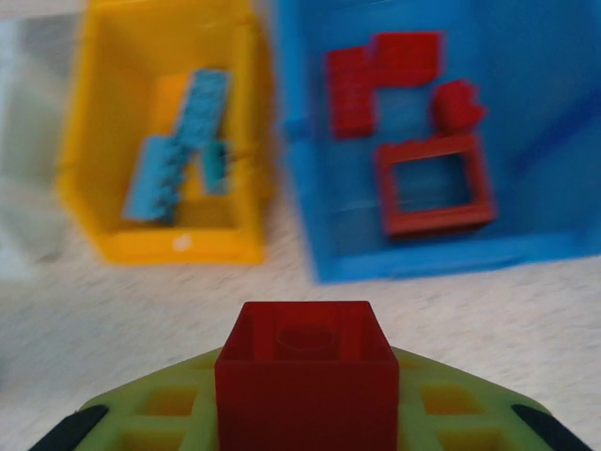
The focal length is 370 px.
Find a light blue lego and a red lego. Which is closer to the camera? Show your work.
Light blue lego: pixel (208, 96), depth ≈ 28.1 cm
Red lego: pixel (307, 370), depth ≈ 5.6 cm
Compare the depths: 5.6 < 28.1
Answer: red lego
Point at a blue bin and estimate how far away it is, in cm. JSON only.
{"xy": [531, 55], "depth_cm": 21.1}
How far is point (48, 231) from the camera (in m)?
0.281
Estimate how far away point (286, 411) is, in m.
0.058
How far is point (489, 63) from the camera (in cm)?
26.2
